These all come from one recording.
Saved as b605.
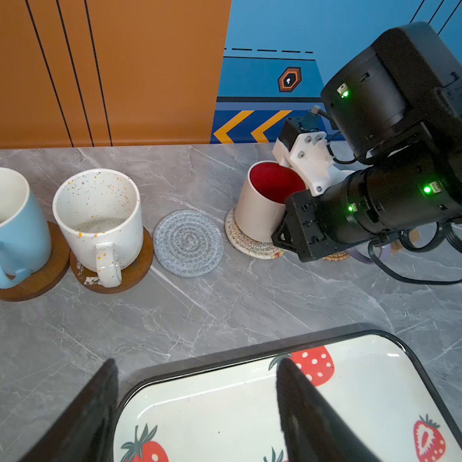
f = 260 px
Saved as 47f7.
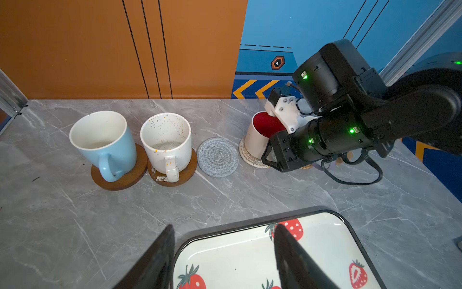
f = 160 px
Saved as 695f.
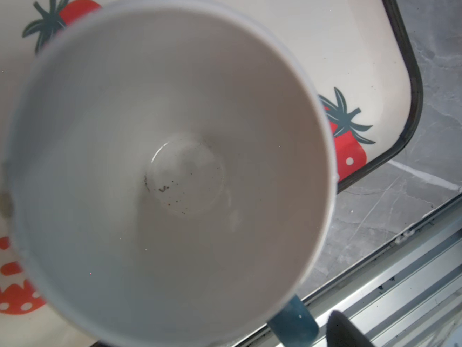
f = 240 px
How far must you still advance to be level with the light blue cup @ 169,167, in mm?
I'd say 75 mm.
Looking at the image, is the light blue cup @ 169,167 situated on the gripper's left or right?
My answer: left.
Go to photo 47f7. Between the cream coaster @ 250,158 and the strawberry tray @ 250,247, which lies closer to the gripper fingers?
My pick is the strawberry tray.
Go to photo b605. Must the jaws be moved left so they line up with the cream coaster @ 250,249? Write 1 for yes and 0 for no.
0
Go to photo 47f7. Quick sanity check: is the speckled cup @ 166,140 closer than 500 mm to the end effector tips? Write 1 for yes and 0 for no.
1
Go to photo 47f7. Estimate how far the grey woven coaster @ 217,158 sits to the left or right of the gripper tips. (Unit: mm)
16 mm left to line up with the grey woven coaster @ 217,158.
